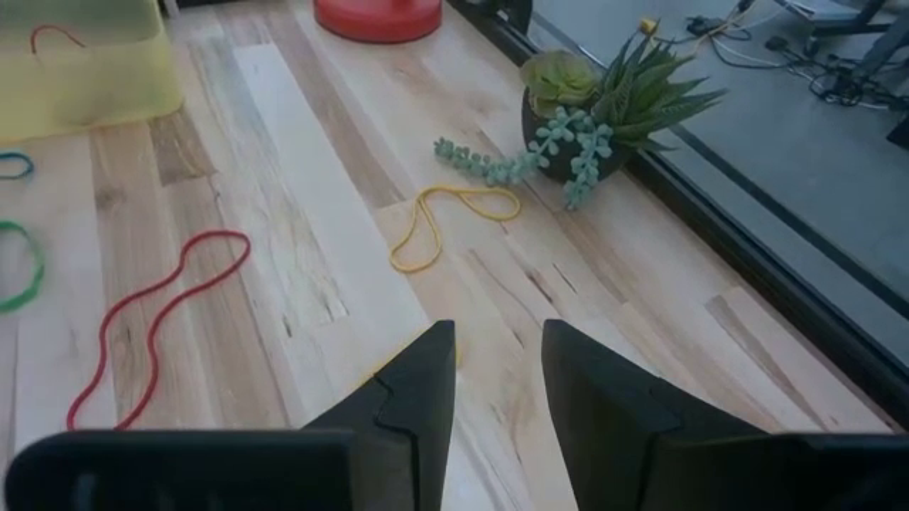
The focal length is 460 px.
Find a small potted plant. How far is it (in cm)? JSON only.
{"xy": [594, 112], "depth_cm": 32.4}
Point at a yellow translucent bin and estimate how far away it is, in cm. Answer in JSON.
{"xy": [87, 64], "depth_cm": 33.5}
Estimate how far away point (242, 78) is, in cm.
43.8
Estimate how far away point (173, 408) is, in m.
0.25
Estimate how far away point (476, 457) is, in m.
0.25
